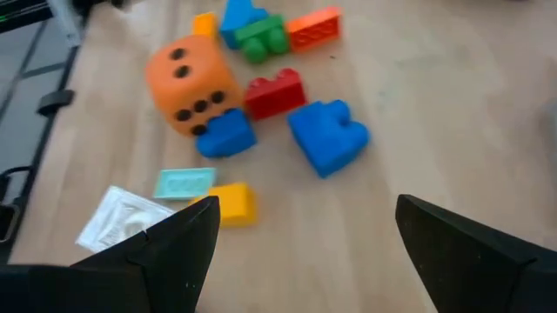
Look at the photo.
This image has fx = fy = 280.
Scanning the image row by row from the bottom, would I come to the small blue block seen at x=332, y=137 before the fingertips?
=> no
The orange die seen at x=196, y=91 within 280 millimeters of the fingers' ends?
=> yes
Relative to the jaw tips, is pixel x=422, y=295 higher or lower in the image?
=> lower
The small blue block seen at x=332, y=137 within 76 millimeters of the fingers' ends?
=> no
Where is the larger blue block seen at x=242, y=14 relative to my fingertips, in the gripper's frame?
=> left: 60 millimeters, then up: 102 millimeters, then forward: 307 millimeters
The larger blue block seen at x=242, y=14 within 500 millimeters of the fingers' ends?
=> yes
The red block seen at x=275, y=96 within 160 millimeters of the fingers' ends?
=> no
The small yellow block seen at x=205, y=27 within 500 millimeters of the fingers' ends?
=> yes
